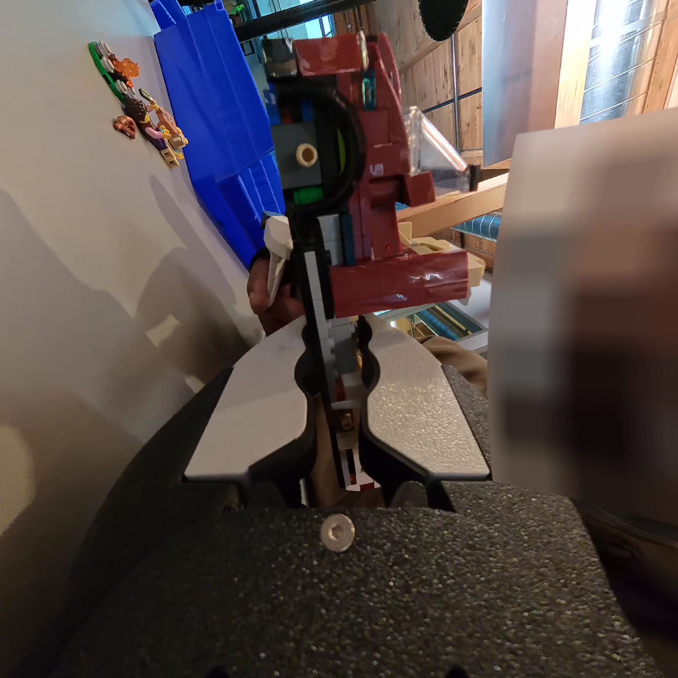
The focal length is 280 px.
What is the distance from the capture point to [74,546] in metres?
0.074

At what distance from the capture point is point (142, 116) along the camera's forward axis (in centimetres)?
20.6

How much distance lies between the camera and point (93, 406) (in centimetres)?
9.4

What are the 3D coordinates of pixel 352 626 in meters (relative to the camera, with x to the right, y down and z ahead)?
(0.002, 0.040, 0.040)

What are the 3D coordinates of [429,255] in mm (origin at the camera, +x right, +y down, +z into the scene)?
(30, -28, 95)

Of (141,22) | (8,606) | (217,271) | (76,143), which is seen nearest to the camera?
(8,606)

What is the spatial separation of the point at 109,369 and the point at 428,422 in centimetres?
11.3

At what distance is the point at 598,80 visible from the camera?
4.582ft

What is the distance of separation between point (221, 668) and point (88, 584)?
0.028 metres

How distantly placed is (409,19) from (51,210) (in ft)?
18.462

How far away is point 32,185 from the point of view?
0.101 metres

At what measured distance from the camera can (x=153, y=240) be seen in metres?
0.176

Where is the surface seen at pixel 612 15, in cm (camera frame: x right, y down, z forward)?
(122.4, -144.5, 127.1)

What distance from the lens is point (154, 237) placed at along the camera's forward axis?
0.585 feet

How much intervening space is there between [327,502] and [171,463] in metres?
0.300

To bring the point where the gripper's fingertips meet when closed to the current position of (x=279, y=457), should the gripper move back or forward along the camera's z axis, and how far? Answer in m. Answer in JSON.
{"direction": "back", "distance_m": 0.077}

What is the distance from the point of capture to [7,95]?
4.14 inches

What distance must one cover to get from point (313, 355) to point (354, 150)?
0.067 metres

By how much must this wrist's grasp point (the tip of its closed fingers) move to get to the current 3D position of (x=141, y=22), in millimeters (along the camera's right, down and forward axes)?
(-240, -376, 203)

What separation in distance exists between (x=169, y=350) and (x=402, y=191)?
0.136 m

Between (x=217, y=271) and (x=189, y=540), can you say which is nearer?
(x=189, y=540)

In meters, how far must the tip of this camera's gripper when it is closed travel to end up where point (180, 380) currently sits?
0.088

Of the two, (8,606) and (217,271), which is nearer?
(8,606)

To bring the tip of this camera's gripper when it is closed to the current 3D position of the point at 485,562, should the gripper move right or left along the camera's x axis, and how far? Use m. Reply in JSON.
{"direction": "right", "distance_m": 0.024}

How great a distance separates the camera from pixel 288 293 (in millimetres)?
238

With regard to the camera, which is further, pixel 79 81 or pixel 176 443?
pixel 79 81

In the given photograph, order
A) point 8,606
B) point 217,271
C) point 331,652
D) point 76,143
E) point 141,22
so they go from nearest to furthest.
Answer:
point 331,652, point 8,606, point 76,143, point 217,271, point 141,22
